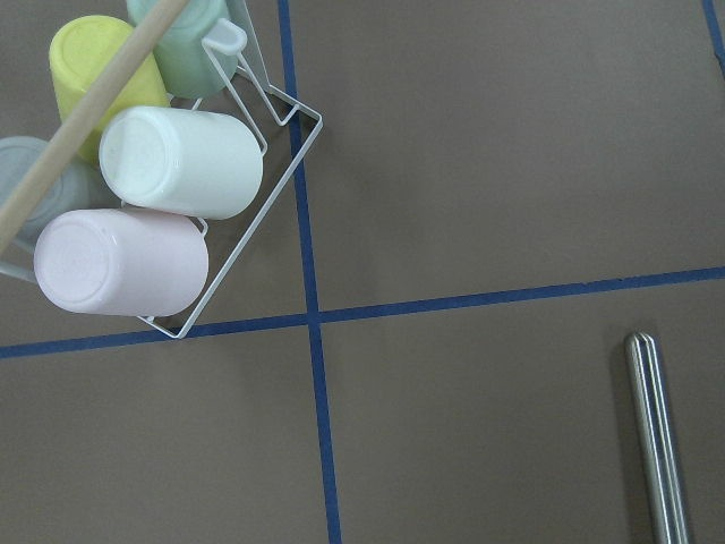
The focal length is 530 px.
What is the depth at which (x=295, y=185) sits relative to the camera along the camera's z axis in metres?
0.463

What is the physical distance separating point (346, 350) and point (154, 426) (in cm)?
16.7

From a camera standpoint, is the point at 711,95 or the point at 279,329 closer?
the point at 279,329

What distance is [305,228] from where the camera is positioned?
0.457 m

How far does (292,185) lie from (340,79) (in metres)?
0.108

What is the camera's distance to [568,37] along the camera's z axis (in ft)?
1.596

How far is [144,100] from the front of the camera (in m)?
0.327

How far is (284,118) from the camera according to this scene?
47.2 cm

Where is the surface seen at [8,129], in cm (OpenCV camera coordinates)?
(-31.7, -13.0, 46.9)

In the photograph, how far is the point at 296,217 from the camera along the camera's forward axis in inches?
18.05

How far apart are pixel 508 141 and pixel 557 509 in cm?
31.3

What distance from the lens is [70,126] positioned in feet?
0.958

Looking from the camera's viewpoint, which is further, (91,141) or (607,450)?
(607,450)

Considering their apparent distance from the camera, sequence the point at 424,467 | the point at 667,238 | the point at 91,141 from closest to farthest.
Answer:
the point at 91,141 < the point at 424,467 < the point at 667,238

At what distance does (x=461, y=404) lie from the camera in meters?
0.434

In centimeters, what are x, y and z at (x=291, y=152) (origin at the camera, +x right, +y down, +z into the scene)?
(-6.3, -10.9, 46.7)

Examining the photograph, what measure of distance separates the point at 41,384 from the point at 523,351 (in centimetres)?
40.1

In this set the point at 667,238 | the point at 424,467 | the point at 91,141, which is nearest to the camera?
the point at 91,141

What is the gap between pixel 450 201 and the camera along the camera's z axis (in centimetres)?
46.1

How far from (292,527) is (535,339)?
0.250 m

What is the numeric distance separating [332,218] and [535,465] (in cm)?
26.5

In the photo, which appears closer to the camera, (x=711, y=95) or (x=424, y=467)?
(x=424, y=467)

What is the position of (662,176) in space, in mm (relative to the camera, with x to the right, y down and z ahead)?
(265, -88, 466)
